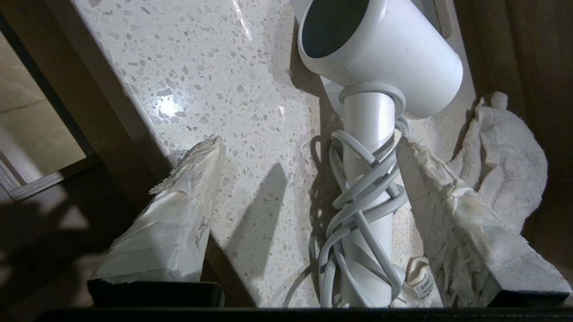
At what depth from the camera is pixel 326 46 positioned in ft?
0.606

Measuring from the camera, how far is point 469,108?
42.3 cm

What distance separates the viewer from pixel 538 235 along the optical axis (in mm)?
421

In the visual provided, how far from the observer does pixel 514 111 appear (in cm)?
48.1

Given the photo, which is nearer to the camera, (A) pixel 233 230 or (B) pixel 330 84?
(A) pixel 233 230

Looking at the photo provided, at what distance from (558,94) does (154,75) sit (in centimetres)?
57.7

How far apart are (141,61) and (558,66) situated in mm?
563

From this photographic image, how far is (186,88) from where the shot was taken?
0.517 feet

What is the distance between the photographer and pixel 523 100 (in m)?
0.471

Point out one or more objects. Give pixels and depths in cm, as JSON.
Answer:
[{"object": "handle", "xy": [365, 119], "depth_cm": 19.5}, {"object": "speckled stone countertop", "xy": [215, 66], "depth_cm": 17.0}, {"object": "white hair dryer", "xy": [380, 58], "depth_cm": 17.7}, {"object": "white towel", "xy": [506, 151], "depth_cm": 36.0}]

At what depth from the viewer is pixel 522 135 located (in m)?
0.381

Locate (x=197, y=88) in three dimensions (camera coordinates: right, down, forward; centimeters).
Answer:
(-5.1, -4.1, 16.1)

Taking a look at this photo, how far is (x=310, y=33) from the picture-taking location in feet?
0.640

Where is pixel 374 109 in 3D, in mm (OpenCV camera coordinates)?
(58, -35, 194)

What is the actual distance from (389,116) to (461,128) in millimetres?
267

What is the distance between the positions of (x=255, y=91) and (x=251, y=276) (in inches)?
4.61

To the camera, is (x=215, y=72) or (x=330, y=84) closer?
(x=215, y=72)
